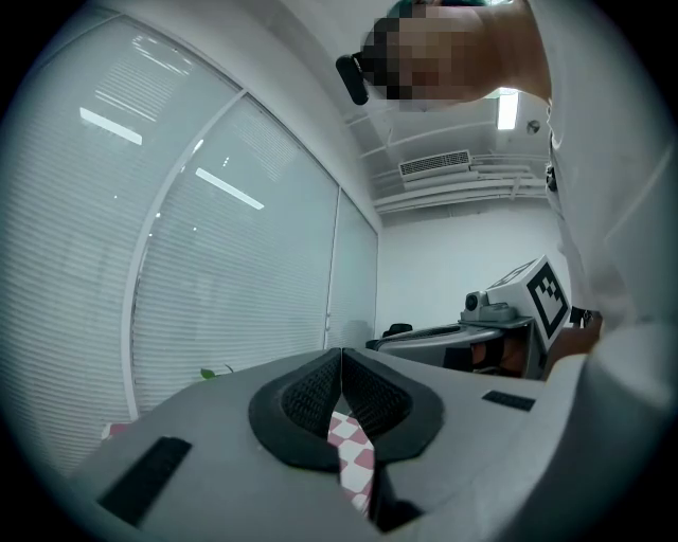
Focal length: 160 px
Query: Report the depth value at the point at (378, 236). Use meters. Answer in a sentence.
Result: From where the picture was taken, the point at (378, 236) is about 2.28 meters away.
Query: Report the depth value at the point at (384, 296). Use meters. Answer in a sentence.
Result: From where the picture was taken, the point at (384, 296) is about 2.11 meters away.
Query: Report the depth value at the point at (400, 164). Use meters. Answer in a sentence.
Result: From where the picture was taken, the point at (400, 164) is about 1.67 meters away.
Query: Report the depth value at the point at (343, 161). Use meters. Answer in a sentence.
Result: From where the picture was taken, the point at (343, 161) is about 1.52 meters away.
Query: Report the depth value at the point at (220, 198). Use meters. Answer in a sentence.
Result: From where the picture was taken, the point at (220, 198) is about 0.57 meters away.
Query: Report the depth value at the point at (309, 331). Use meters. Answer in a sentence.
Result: From where the picture was taken, the point at (309, 331) is about 0.99 meters away.
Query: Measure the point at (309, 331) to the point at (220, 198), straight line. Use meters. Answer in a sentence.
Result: The real-world distance between the point at (309, 331) and the point at (220, 198) is approximately 0.89 meters.
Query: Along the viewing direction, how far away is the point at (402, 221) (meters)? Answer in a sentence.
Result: The camera is separated from the point at (402, 221) by 2.34 meters.
